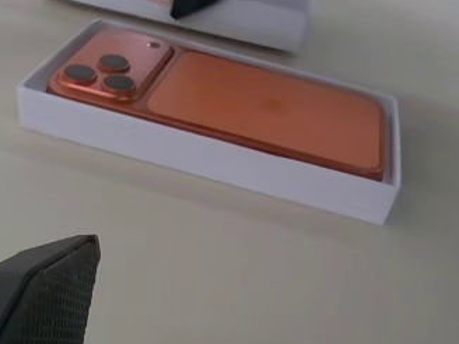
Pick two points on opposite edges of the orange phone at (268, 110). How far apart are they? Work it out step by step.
Real span ≈ 16.0 cm
Edges: (72, 57), (389, 143)
Span in the image = √((389 − 72)² + (143 − 57)²) = 328 px
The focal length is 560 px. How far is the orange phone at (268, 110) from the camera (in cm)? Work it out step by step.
Distance from the camera = focal length × real span ÷ span in the image = 560 × 16.0 ÷ 328 = 27.3 cm
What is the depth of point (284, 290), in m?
0.206
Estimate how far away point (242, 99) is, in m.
0.272
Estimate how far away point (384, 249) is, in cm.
23.4
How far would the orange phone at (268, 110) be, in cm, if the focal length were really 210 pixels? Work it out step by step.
Distance from the camera = focal length × real span ÷ span in the image = 210 × 16.0 ÷ 328 = 10.2 cm
